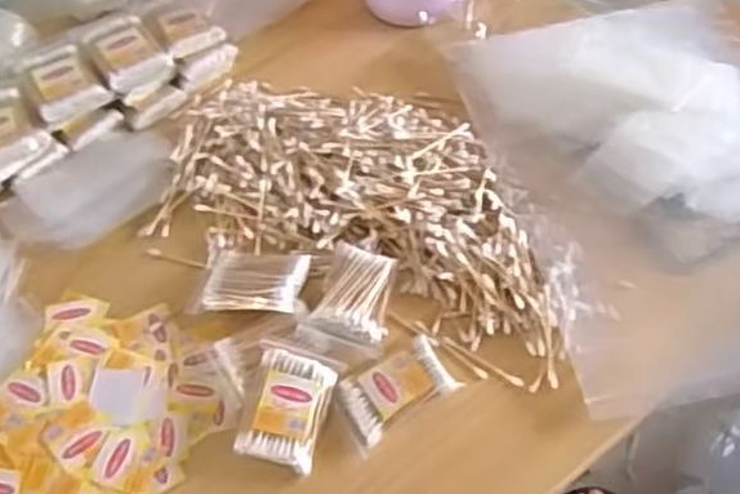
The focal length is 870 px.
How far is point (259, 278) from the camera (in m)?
0.671
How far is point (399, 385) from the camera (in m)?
0.612
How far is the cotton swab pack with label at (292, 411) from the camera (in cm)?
61.4
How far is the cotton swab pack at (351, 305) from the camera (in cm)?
66.6
